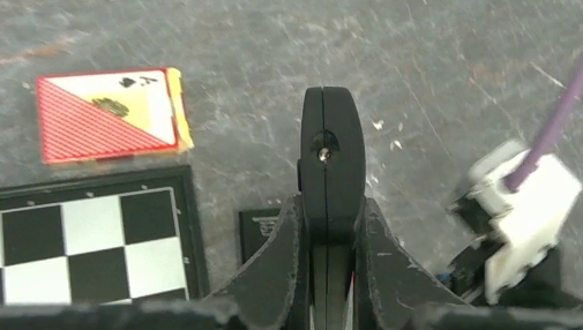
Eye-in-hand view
**Question:** Point (345, 278) — depth, in centimetres? Roughly is fine.
**Answer:** about 12 cm

**Question:** Point (25, 112) — depth, in centimetres? Roughly is fine.
**Answer:** about 38 cm

**Question:** Point (229, 329) — depth, in centimetres? Roughly is fine.
**Answer:** about 4 cm

**Question:** Point (530, 100) — depth, in centimetres? Roughly is fine.
**Answer:** about 51 cm

**Question:** Point (89, 313) — depth, in centimetres? Roughly is fine.
**Answer:** about 4 cm

